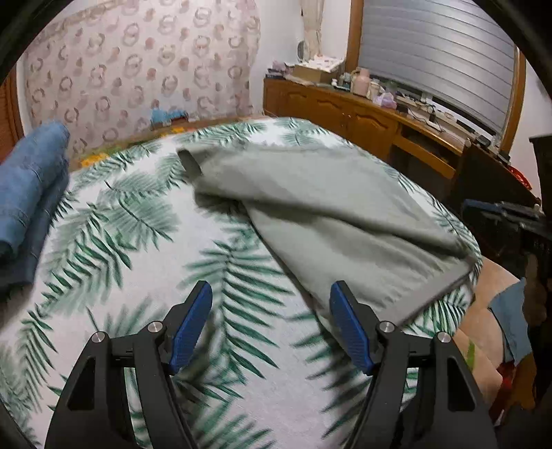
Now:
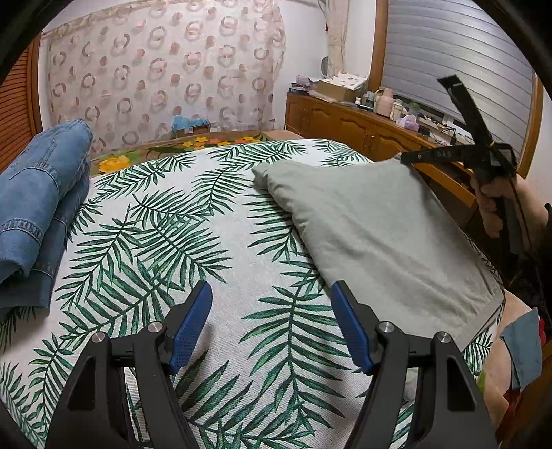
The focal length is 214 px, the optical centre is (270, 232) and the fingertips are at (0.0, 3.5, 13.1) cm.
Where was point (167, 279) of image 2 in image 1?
[127, 243]
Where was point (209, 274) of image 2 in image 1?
[160, 236]
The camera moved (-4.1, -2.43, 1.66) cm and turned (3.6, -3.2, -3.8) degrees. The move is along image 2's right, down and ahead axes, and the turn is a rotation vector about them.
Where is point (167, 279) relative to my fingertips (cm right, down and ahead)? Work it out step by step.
Same point in image 1: (127, 243)
Lens distortion: too large to triangulate
Depth by eye ≈ 15.2 cm
Right of the camera ≈ -8.1 cm
Down from the camera ≈ 3.8 cm
From the fingertips = (right, down, depth) - fingertips = (-8.1, 3.8, 15.2) - (0.0, 3.5, 13.1) = (-8.1, 0.3, 2.1) cm
If I closed now, would that point be between the fingertips? no
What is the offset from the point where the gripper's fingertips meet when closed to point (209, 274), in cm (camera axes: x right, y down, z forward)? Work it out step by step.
Same point in image 1: (160, 236)
Lens distortion: too large to triangulate
Depth by eye ≈ 16.1 cm
Right of the camera ≈ -4.8 cm
Down from the camera ≈ 3.4 cm
From the fingertips = (right, down, depth) - fingertips = (-4.8, 3.4, 16.1) - (0.0, 3.5, 13.1) = (-4.8, -0.1, 3.0) cm
If I closed now, would that point be between the fingertips? no
